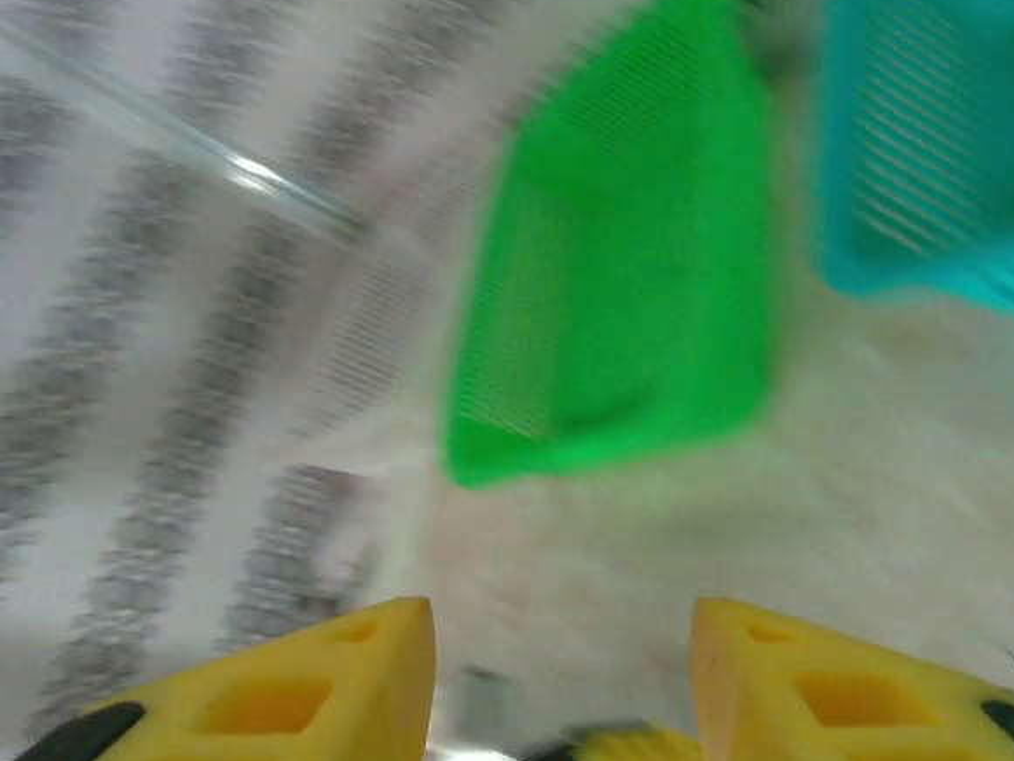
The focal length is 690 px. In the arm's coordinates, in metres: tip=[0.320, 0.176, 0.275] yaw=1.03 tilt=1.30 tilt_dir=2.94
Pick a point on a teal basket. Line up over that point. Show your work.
Teal basket: at (971, 86)
Going straight down, the gripper lands: right of the image
Offset right in the image ≈ 0.075 m (measured parallel to the ground, though from here the point appears left of the landing spot)
Offset up in the image ≈ 0.318 m
Image right, in the arm's axes = (cos(yaw), sin(yaw)) = (cos(1.03), sin(1.03)) = (0.515, 0.857)
Image up, in the arm's axes = (-sin(yaw), cos(yaw)) = (-0.857, 0.515)
Move = offset right * image right + offset up * image up = 0.075 * (0.515, 0.857) + 0.318 * (-0.857, 0.515) = (-0.234, 0.228) m
Goal = tip + move = (0.320, 0.176) + (-0.234, 0.228) = (0.086, 0.404) m
Distance to move = sqrt((-0.234)^2 + 0.228^2) = 0.327 m
Lined up already (within 0.02 m)? 0.327 >= 0.02, so no
